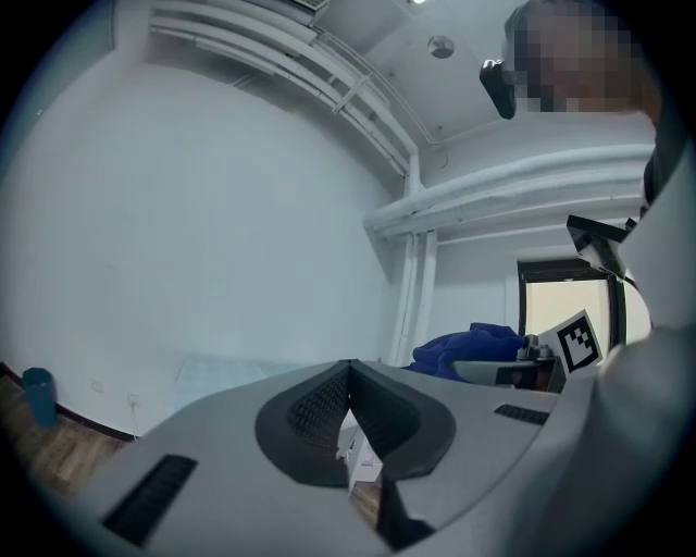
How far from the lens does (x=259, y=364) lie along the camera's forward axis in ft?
2.68

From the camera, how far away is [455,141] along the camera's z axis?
129.0cm

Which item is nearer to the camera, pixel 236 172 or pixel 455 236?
pixel 236 172

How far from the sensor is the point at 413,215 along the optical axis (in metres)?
1.26

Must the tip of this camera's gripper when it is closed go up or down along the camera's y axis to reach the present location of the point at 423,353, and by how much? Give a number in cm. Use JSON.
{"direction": "down", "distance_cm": 5.2}

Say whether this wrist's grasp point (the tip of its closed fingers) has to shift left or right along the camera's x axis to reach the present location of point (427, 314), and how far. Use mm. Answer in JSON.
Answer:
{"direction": "right", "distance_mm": 574}

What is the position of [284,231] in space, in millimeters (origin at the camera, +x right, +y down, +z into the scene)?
(-417, -315, 1014)

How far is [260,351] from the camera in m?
0.87

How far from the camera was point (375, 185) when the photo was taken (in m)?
1.64

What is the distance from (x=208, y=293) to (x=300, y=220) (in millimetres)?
738

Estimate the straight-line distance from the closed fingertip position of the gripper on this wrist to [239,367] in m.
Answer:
0.93

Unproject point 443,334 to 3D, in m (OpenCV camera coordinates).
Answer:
(0.753, 0.440, 1.161)

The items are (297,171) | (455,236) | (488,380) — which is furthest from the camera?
(455,236)

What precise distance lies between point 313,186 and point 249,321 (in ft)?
3.46

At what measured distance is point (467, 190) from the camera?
0.81 m

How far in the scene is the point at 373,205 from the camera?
5.230 ft

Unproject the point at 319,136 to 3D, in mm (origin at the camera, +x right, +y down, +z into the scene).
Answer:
(-260, -1287, 1193)

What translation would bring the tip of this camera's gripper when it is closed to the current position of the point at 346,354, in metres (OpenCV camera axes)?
(-0.022, 0.567, 1.178)

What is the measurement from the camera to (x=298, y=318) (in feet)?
3.44

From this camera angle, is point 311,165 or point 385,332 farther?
point 385,332

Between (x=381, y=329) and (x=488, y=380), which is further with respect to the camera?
(x=381, y=329)

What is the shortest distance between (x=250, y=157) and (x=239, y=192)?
282 millimetres

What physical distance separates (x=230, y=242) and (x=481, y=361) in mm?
1091

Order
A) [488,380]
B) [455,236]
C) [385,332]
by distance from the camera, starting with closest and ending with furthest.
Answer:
[488,380], [455,236], [385,332]

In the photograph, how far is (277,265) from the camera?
3.215 feet

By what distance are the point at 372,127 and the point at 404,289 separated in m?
1.45

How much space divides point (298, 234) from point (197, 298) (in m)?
0.73
